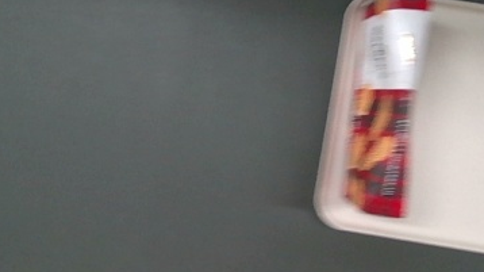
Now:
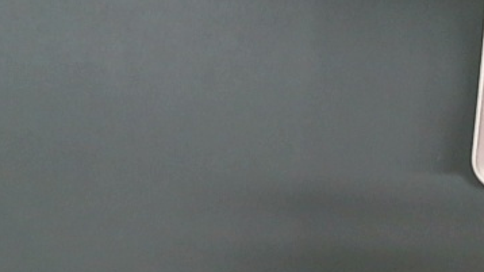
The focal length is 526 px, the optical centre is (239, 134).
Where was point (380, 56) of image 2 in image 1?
[237, 85]
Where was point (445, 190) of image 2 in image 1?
[290, 223]
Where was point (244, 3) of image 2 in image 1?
[113, 22]
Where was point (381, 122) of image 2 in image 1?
[233, 149]
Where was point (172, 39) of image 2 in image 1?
[44, 49]
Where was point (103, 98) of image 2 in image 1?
out of view
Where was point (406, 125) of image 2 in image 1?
[256, 155]
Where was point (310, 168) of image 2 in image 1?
[161, 186]
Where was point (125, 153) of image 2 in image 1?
out of view
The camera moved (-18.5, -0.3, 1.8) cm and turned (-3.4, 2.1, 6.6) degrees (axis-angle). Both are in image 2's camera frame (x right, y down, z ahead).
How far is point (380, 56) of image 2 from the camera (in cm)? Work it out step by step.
Match in image 1: (237, 85)
Lens distortion: small
With the camera's turn undone = (237, 85) rotated by (3.4, -2.1, -6.6) degrees = (210, 55)
Disparity in x = 210 - 380 = -170 px
Pixels from centre = 210 - 239 = -29 px
Depth = (focal length * move right - pixels from centre * move ahead) / disparity = (526 * (-18.5) - (-29) * 1.8) / (-170) = (-9731 - (-52.2)) / (-170) = -9678.8 / (-170) = 56.9 cm
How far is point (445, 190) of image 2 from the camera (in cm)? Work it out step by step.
Match in image 1: (290, 223)
Lens distortion: small
With the camera's turn undone = (290, 223) rotated by (3.4, -2.1, -6.6) degrees = (278, 186)
Disparity in x = 278 - 445 = -167 px
Pixels from centre = 278 - 239 = 39 px
Depth = (focal length * move right - pixels from centre * move ahead) / disparity = (526 * (-18.5) - 39 * 1.8) / (-167) = (-9731 - 70.2) / (-167) = -9801.2 / (-167) = 58.7 cm
